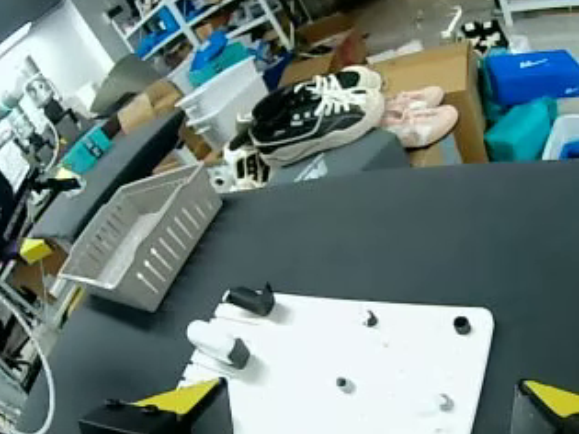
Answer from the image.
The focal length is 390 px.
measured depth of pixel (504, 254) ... 11 inches
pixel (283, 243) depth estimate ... 19 inches
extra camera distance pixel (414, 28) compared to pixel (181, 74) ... 16 inches
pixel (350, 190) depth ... 19 inches
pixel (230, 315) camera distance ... 16 inches
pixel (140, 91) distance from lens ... 147 inches
